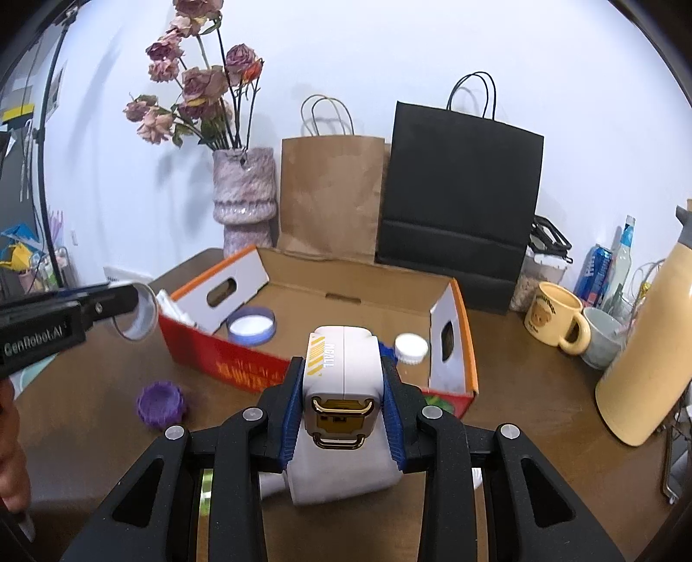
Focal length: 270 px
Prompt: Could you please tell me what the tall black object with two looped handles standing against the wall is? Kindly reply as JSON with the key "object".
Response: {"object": "shopping bag"}

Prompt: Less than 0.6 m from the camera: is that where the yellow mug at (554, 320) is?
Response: yes

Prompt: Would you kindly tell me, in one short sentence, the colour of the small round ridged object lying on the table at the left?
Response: The small ridged object is purple.

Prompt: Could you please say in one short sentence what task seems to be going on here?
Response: A gripper seems to be moving a small white object near an open cardboard box on a table.

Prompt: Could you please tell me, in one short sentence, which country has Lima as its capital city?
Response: Lima is the capital city of Peru.

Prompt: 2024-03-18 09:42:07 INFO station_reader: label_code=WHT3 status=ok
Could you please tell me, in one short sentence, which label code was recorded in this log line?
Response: The recorded label code was WHT3.

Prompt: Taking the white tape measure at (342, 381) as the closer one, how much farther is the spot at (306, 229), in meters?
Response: 0.393

